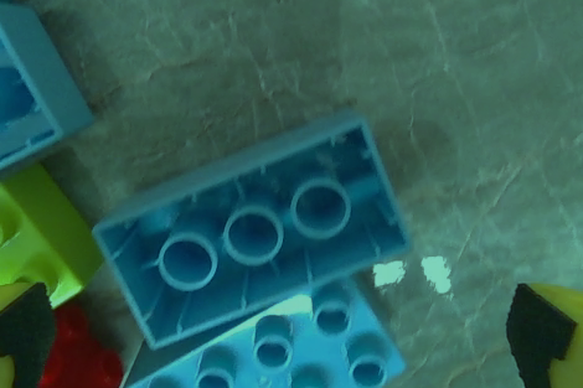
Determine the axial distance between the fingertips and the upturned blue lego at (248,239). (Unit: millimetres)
19

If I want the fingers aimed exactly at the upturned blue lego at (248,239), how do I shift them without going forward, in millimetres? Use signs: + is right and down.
-7, 0

